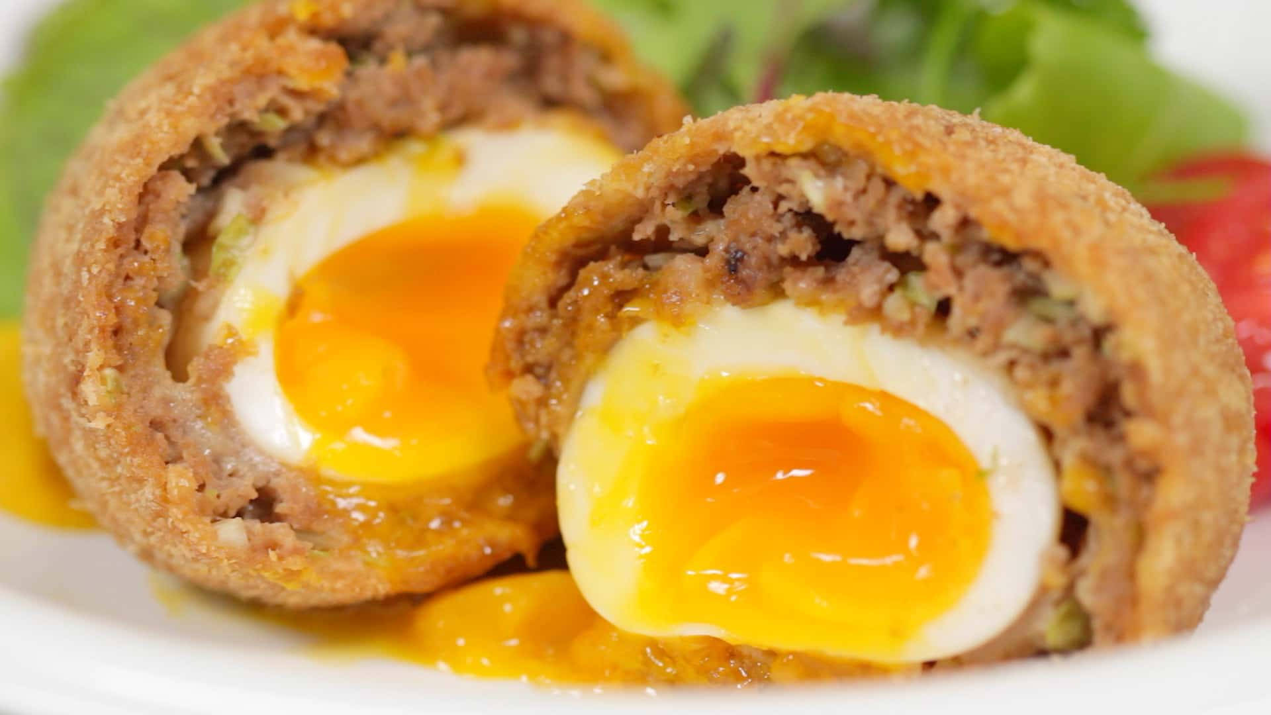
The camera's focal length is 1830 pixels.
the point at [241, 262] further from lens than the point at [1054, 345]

yes

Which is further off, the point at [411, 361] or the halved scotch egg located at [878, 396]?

the point at [411, 361]

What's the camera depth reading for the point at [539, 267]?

7.4 in

